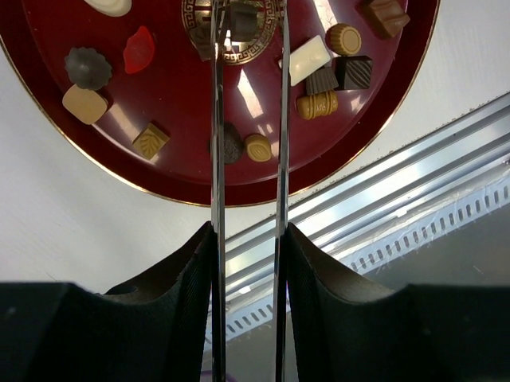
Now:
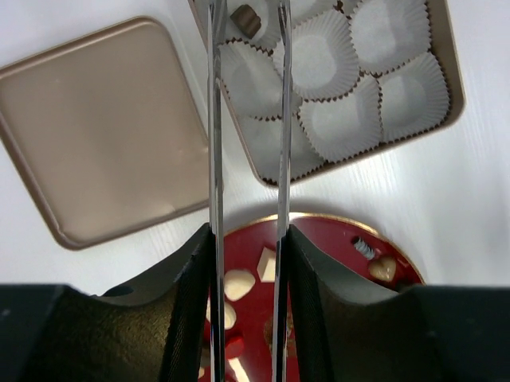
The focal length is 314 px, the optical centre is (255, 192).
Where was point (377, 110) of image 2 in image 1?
out of view
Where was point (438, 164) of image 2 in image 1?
out of view
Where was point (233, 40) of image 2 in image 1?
out of view
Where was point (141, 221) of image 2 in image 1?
out of view
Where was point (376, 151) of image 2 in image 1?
out of view
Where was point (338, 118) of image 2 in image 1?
out of view
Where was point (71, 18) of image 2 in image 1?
out of view
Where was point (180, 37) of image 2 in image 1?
out of view
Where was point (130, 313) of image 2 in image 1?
on the gripper
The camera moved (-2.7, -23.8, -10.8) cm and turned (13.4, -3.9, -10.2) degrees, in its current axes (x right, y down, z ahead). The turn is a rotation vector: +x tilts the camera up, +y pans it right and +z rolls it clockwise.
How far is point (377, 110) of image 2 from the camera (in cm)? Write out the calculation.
Same point in image 1: out of view, so can't triangulate
Depth ~ 27.7 cm
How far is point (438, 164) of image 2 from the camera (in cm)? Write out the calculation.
Same point in image 1: out of view, so can't triangulate
Depth ~ 32.1 cm
